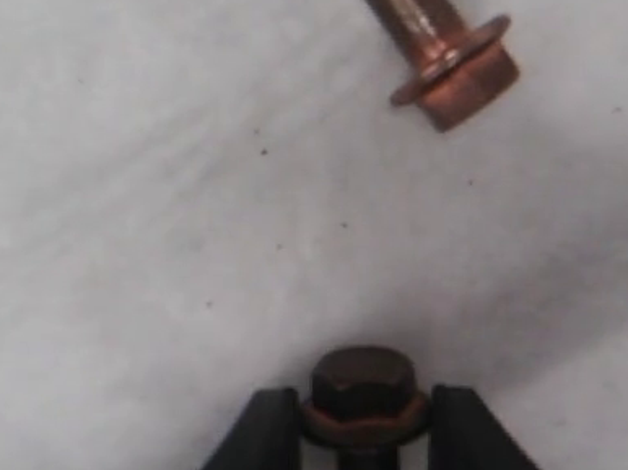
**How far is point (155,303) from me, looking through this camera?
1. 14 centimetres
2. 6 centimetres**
1

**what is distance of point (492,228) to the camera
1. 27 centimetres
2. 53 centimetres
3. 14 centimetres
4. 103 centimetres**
3

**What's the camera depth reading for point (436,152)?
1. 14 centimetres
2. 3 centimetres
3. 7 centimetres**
1

